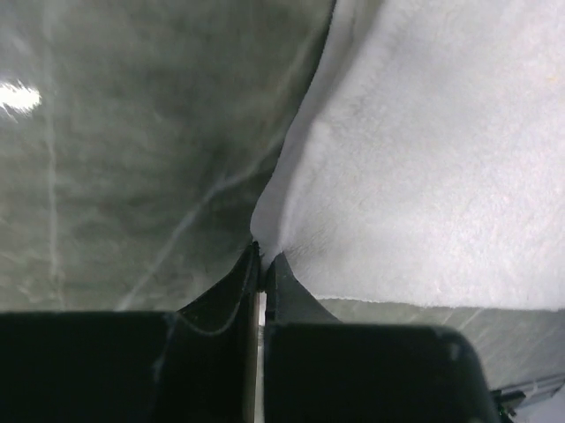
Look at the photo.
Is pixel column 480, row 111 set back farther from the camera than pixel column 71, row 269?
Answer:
yes
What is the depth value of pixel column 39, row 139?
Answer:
around 0.107 m
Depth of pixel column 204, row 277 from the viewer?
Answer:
around 0.163 m
